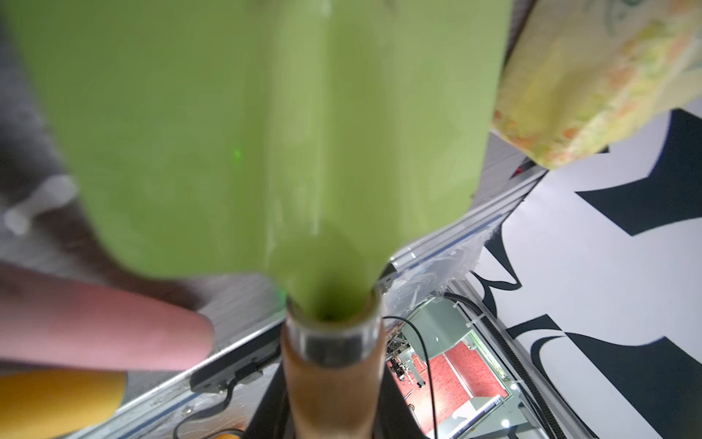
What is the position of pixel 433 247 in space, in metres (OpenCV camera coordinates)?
(0.104, 0.028, 0.276)

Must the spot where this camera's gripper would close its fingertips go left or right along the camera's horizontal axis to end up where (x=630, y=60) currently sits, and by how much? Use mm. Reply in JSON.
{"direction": "right", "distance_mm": 89}

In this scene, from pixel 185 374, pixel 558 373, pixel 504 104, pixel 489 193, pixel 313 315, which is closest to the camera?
pixel 313 315

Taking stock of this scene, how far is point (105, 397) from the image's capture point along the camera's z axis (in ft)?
0.37

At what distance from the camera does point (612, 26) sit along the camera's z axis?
0.07 m

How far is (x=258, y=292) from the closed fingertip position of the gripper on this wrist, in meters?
0.08

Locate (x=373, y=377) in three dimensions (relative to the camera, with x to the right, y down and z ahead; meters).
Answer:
(0.009, 0.038, 0.065)

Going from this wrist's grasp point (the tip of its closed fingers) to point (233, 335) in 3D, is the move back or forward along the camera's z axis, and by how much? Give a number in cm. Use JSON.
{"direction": "forward", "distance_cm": 8.6}

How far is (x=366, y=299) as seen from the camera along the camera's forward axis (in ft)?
0.24

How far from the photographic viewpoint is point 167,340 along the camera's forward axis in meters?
0.10

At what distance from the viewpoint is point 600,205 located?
0.829 ft

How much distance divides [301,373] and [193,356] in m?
0.08

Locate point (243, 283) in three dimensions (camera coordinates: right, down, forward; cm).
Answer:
(-5.5, 3.3, 13.9)

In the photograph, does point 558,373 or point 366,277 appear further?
point 558,373

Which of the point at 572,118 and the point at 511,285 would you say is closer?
the point at 572,118

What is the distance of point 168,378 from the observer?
181mm

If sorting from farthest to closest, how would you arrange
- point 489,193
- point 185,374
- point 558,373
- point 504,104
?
point 558,373
point 489,193
point 185,374
point 504,104

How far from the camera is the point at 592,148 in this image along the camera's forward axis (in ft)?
0.33

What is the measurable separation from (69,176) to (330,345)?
0.252ft

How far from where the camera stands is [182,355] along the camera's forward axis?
104 millimetres

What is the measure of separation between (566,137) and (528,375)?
0.49 metres

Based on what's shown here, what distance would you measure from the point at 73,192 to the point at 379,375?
0.307ft

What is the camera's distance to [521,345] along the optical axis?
1.417ft

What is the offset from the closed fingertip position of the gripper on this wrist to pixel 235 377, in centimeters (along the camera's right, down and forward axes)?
(-8.8, 7.0, 10.9)

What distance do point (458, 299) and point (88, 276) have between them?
1.736 ft

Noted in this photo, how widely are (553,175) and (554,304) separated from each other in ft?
0.60

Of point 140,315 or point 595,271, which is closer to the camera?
point 140,315
